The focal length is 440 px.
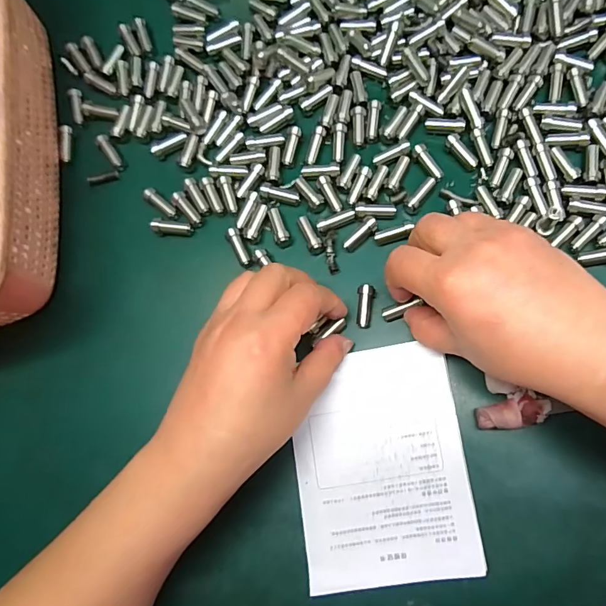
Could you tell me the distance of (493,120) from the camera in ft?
0.961

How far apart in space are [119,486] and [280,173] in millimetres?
220

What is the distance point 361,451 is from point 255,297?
0.115 metres

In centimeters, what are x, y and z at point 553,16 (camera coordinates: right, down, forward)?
(17.3, -19.5, 29.5)

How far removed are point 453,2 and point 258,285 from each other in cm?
25.7

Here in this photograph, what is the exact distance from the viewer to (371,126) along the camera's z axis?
312 millimetres

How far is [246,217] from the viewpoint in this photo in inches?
12.42

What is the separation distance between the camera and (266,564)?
258mm

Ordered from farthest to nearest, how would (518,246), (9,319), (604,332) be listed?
(9,319) → (518,246) → (604,332)

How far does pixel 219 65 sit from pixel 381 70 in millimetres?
120

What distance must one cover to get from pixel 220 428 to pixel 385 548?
0.125m

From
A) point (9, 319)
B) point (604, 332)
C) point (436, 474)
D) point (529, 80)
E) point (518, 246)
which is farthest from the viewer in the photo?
point (9, 319)

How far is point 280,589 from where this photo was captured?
0.252 m

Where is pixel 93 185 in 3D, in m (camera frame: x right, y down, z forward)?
(-0.149, -0.083, 0.358)

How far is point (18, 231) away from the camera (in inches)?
11.94

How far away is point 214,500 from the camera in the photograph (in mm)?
218

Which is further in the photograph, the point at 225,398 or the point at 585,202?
the point at 585,202

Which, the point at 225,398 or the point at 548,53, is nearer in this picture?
the point at 225,398

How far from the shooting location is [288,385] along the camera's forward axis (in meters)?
0.228

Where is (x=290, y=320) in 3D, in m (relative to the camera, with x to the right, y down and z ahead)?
(-0.005, 0.011, 0.227)

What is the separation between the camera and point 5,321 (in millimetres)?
324

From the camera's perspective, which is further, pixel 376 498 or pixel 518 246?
pixel 376 498

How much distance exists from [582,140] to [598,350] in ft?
0.559
